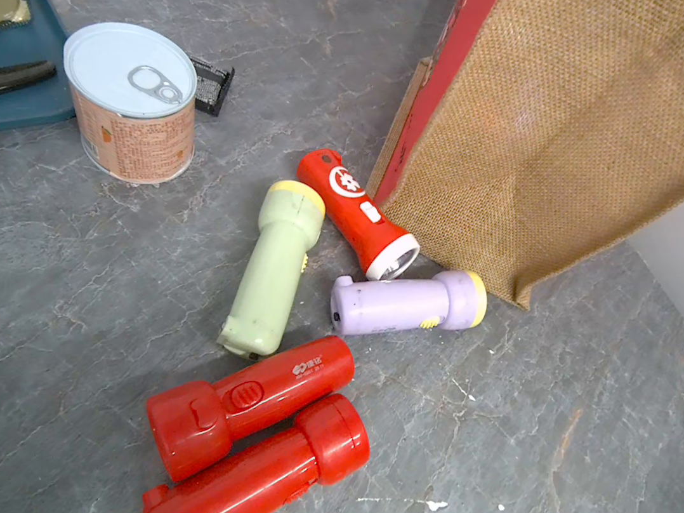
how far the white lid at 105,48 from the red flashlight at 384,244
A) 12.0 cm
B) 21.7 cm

B

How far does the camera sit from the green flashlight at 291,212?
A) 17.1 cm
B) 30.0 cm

B

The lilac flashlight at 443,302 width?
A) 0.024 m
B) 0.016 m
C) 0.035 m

C

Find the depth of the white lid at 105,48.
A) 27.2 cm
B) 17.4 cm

A

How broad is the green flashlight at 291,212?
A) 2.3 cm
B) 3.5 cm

B

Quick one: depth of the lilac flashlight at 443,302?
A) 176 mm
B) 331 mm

B

